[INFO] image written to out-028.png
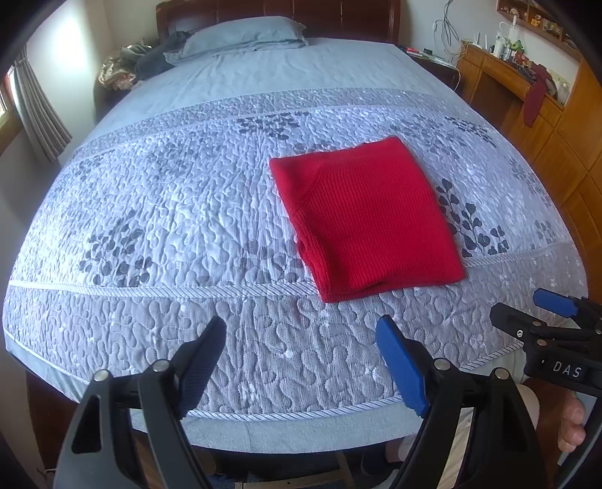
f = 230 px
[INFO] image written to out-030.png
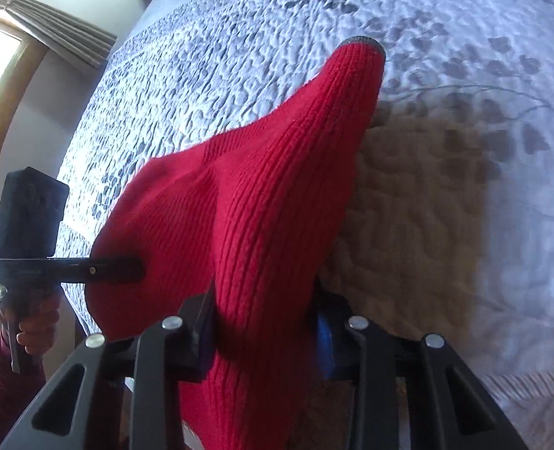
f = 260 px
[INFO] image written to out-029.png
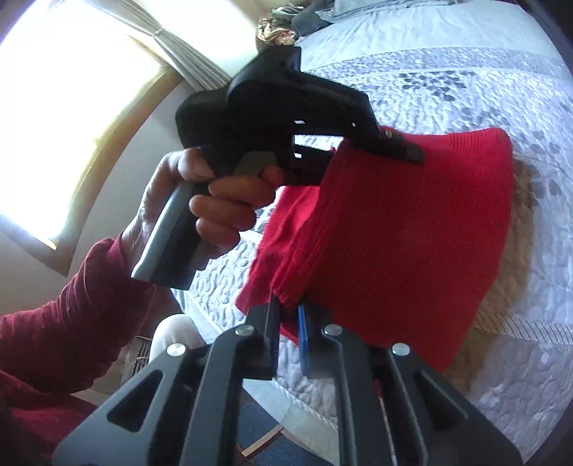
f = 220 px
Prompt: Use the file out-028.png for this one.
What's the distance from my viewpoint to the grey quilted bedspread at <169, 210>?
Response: 365 millimetres

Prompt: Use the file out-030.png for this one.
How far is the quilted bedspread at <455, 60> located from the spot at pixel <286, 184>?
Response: 199 millimetres

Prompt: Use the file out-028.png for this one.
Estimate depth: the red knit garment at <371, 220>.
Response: 290 millimetres

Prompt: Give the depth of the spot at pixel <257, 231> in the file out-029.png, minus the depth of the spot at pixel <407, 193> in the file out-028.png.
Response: 65 millimetres

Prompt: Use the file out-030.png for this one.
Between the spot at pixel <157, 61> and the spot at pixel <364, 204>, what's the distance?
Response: 537 millimetres

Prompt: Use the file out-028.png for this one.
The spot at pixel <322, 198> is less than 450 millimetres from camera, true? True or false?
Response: true

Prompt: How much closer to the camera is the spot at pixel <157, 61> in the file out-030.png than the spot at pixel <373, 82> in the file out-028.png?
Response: 182 millimetres

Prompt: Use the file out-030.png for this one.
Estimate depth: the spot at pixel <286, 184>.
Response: 91 millimetres

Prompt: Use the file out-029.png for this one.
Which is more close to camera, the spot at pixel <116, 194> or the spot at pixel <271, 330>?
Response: the spot at pixel <271, 330>

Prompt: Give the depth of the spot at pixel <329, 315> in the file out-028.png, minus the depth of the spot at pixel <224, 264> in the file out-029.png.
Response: -103 millimetres

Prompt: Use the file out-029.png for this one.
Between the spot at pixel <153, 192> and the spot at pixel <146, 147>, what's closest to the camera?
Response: the spot at pixel <153, 192>

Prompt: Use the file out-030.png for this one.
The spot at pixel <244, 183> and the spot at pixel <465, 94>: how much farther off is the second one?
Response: 43 millimetres

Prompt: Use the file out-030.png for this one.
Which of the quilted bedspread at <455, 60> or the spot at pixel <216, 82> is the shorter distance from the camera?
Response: the quilted bedspread at <455, 60>

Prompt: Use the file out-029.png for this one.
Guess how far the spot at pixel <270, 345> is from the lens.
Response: 77 millimetres

